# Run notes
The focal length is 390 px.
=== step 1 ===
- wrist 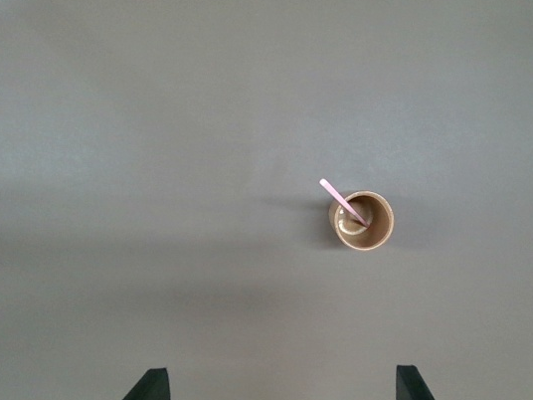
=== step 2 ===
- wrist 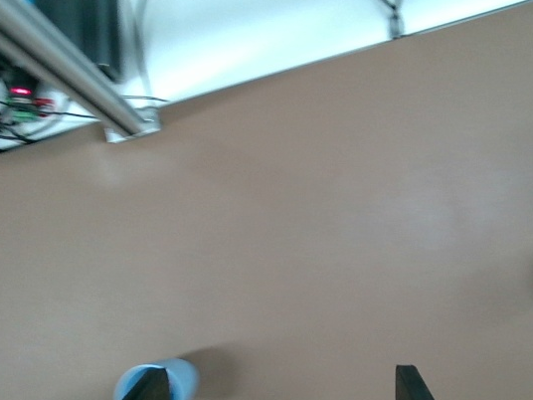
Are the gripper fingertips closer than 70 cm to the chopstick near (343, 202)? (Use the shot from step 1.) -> Yes
